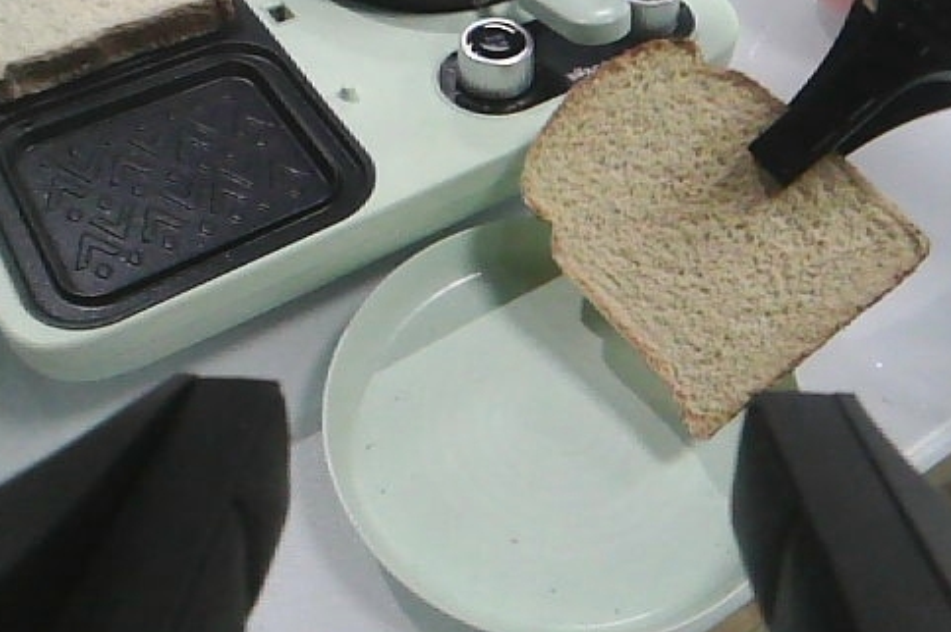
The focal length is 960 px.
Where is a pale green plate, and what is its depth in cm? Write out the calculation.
Location: (517, 472)
Opposite edges: (369, 297), (682, 623)
Apparent span = sqrt((682 - 369)^2 + (623 - 297)^2) = 452 px
Actual span: about 17.2 cm
Distance = focal length * actual span / apparent span = 960 * 17.2 / 452 = 36.5 cm
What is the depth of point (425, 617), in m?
0.336
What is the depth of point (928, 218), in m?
0.472
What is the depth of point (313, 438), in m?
0.379
